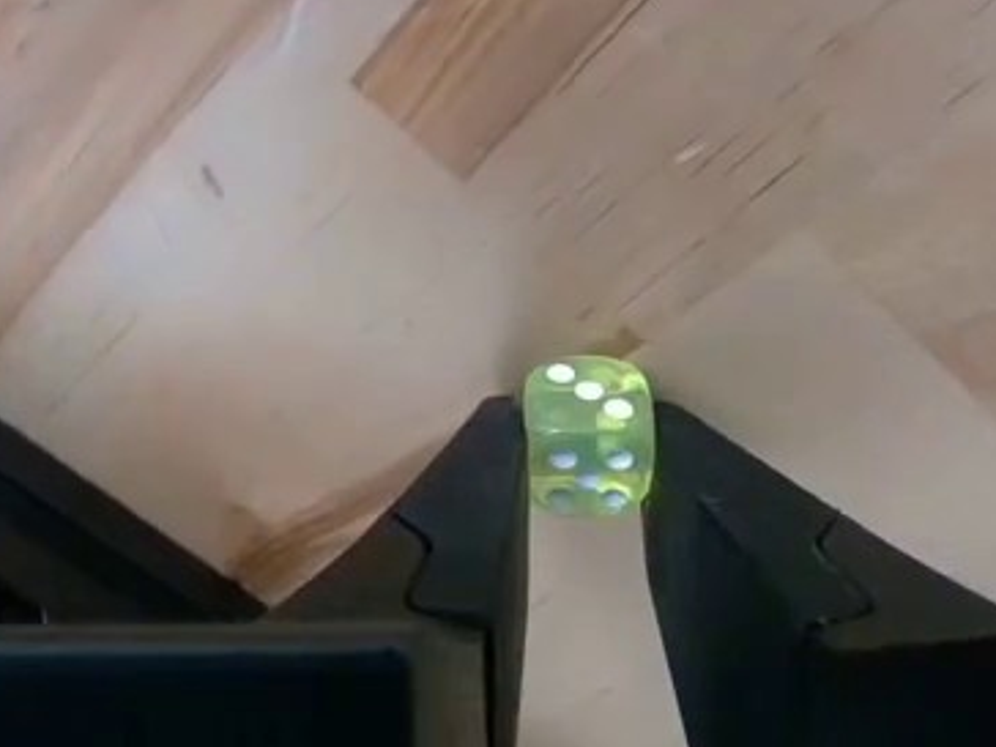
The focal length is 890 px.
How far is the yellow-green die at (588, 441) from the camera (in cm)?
10.7
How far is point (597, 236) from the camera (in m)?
0.097
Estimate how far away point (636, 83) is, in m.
0.087
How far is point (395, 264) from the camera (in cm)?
10.4
